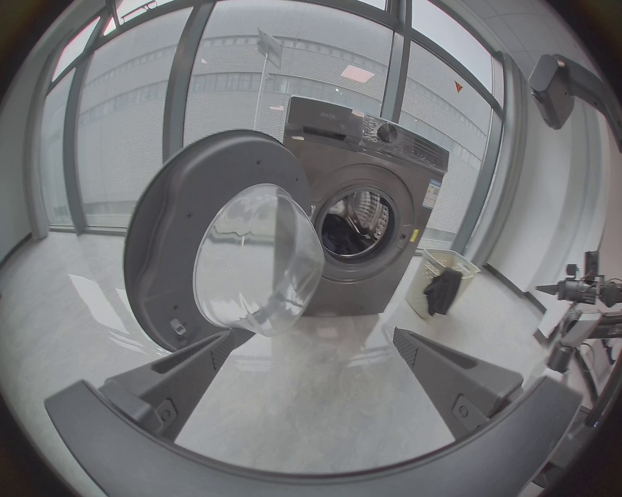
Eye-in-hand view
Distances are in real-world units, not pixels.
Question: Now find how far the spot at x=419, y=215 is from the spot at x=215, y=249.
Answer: roughly 66.9 centimetres

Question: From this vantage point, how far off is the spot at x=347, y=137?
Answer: Maybe 41.6 centimetres.

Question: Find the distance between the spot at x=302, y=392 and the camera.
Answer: Somewhere near 46.8 centimetres.

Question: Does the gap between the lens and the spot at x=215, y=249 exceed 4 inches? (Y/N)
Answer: Y

